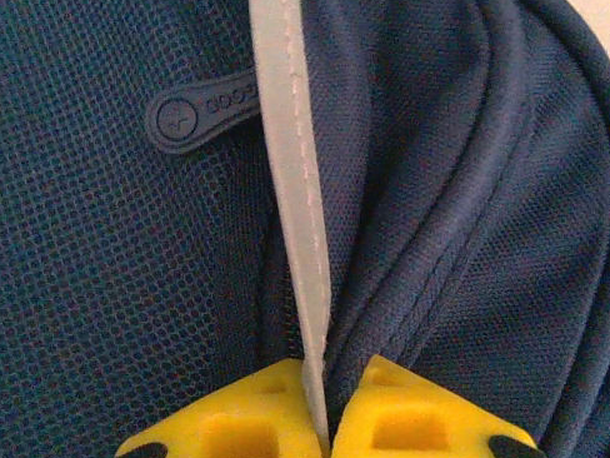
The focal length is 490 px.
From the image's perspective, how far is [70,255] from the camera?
108 mm

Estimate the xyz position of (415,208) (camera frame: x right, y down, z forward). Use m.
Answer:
(0.020, -0.004, 0.088)

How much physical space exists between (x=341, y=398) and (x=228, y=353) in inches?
1.41

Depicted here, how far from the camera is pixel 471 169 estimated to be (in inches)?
3.51

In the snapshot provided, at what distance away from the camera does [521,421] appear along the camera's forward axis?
102 millimetres

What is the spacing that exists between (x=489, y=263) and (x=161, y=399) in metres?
0.076

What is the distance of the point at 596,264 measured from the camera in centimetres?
10.7

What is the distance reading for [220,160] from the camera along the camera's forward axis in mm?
110

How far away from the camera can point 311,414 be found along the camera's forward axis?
0.072m

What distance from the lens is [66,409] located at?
103mm

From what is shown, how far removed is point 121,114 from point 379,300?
7.3 centimetres

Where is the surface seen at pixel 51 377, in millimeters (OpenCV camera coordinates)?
(-52, 30, 104)

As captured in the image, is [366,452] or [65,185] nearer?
[366,452]

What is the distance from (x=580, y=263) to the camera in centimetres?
10.8

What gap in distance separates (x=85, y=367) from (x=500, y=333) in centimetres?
8.9

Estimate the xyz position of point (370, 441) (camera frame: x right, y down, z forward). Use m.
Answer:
(0.009, 0.028, 0.066)

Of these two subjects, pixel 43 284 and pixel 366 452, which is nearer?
pixel 366 452

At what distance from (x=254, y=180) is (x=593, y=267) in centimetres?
7.7

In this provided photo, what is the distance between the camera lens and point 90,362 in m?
0.105
